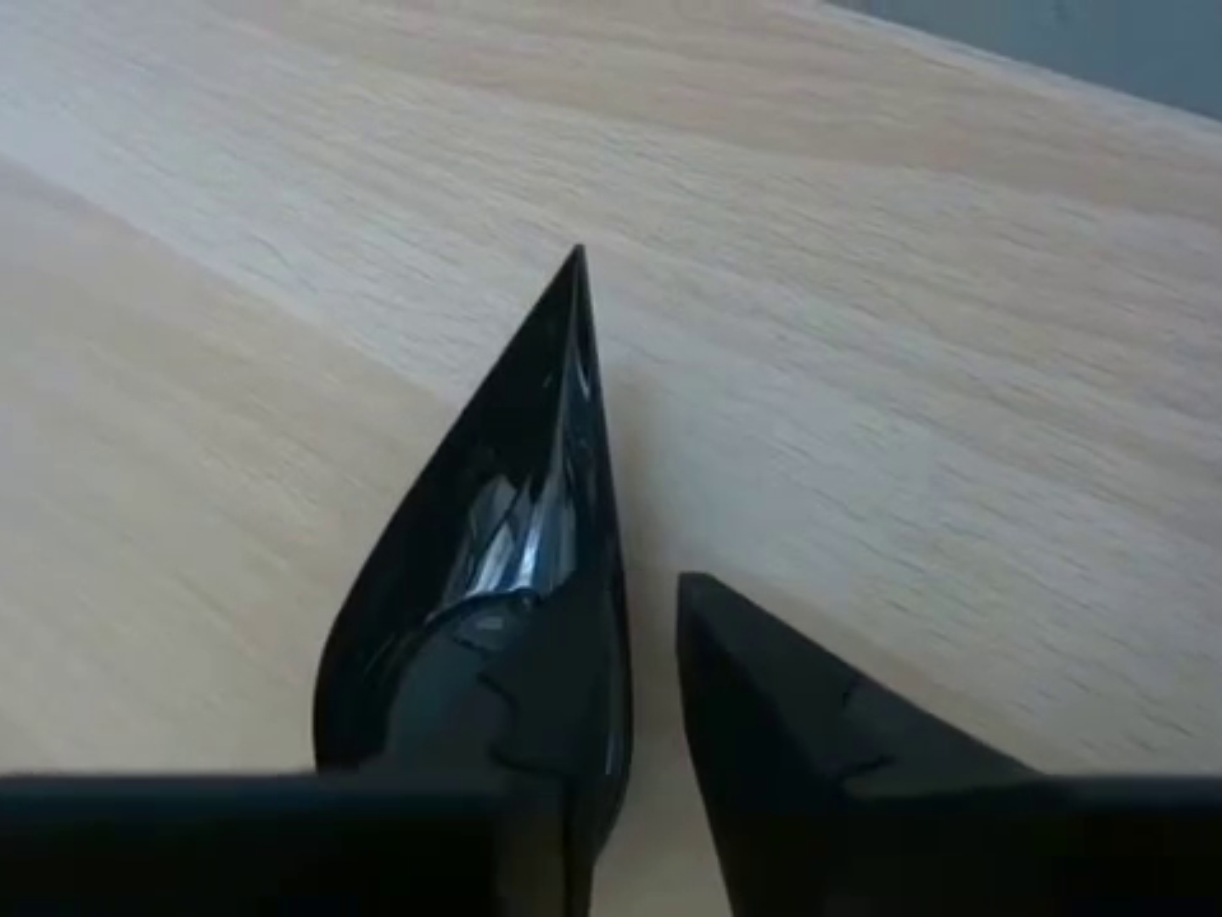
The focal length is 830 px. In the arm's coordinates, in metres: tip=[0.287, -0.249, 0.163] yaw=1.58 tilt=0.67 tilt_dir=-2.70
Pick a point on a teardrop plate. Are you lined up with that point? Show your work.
Teardrop plate: pixel (497, 576)
Where the gripper would land, going straight down: (668, 610)
Offset right in the image ≈ -0.018 m
Offset up in the image ≈ 0.004 m
Image right, in the arm's axes = (cos(yaw), sin(yaw)) = (cos(1.58), sin(1.58)) = (-0.009, 1.000)
Image up, in the arm's axes = (-sin(yaw), cos(yaw)) = (-1.000, -0.009)
Move = offset right × image right + offset up × image up = -0.018 × (-0.009, 1.000) + 0.004 × (-1.000, -0.009) = (-0.004, -0.018) m
Goal = tip + move = (0.287, -0.249) + (-0.004, -0.018) = (0.283, -0.267) m
Length of the move = √((-0.004)² + (-0.018)²) = 0.018 m
Lined up (within 0.02 m)? 0.018 < 0.02, so yes
